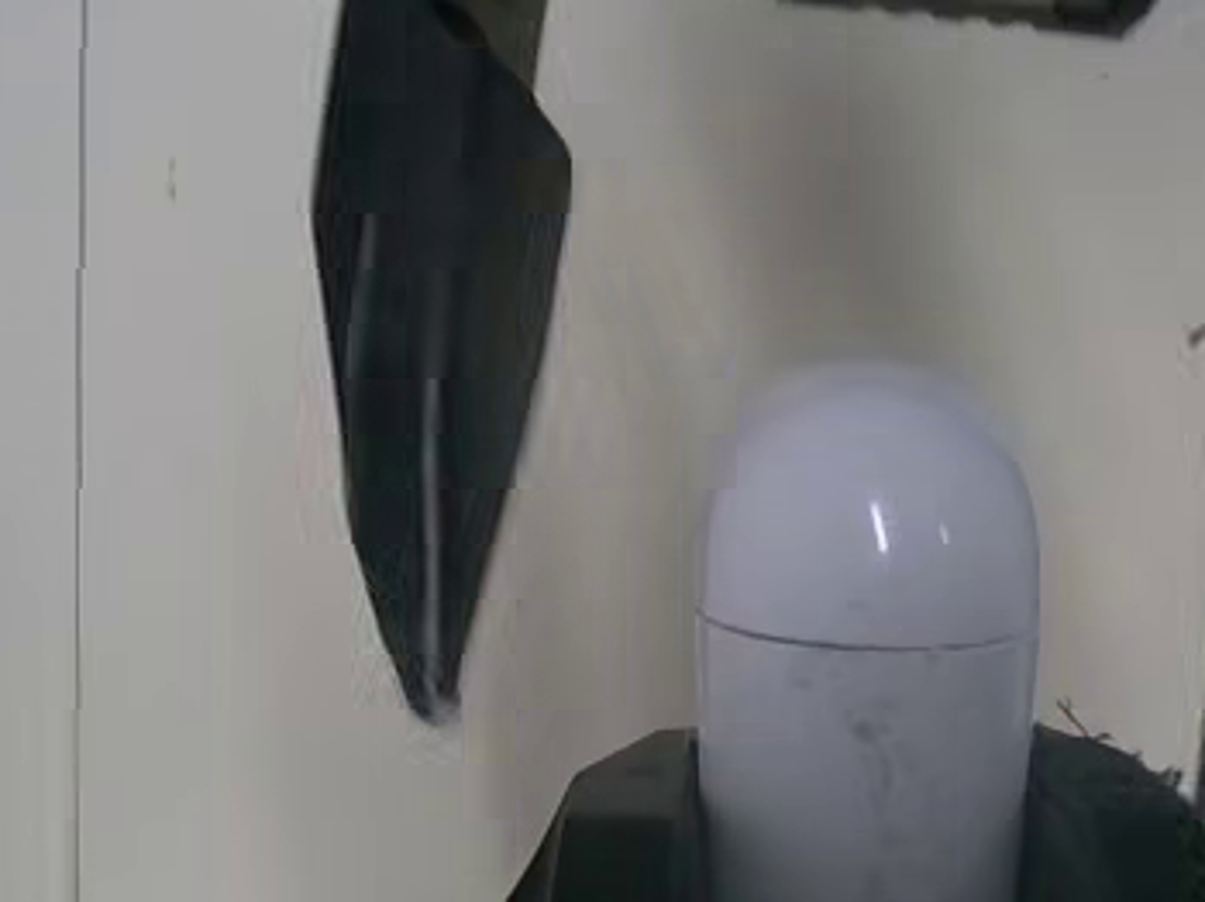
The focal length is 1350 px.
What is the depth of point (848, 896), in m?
0.08
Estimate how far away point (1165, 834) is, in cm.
7.4
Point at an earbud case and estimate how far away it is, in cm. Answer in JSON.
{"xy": [872, 728], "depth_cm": 7.6}
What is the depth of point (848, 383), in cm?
8.4
